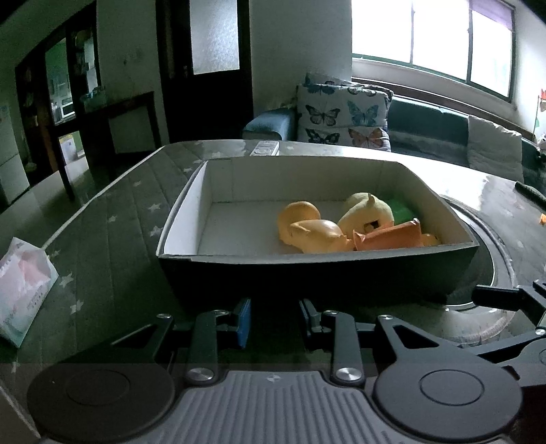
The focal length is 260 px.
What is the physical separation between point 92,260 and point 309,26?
6.529 feet

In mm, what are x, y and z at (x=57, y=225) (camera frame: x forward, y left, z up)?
(1536, 1826, 126)

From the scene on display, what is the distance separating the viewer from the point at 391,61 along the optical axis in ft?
6.058

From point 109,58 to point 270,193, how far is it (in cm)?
269.9

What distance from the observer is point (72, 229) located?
0.327 meters

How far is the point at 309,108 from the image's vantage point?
1.451 m

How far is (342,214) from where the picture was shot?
32.8 centimetres

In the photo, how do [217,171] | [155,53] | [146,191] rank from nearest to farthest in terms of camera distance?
[217,171]
[146,191]
[155,53]

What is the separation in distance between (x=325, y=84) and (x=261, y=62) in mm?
579

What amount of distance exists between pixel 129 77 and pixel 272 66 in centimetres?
138.8

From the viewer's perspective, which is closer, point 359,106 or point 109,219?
point 109,219

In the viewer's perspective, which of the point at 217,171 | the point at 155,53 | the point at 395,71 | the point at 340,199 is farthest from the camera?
the point at 395,71

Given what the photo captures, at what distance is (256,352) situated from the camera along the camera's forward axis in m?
0.187

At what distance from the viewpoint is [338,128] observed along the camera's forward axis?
4.711 ft

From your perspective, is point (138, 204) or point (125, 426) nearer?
point (125, 426)

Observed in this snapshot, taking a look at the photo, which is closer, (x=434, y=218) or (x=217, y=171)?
(x=434, y=218)

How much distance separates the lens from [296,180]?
0.334 m

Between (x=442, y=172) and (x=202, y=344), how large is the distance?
0.605 meters

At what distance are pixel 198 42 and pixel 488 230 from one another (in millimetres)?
2595

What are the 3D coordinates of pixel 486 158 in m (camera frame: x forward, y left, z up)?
(1.353, -1.602, 0.623)

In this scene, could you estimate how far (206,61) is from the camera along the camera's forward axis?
6.259 ft

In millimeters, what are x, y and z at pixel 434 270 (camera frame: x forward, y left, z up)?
(187, -137, -25)

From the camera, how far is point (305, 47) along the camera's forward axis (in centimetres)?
146.4
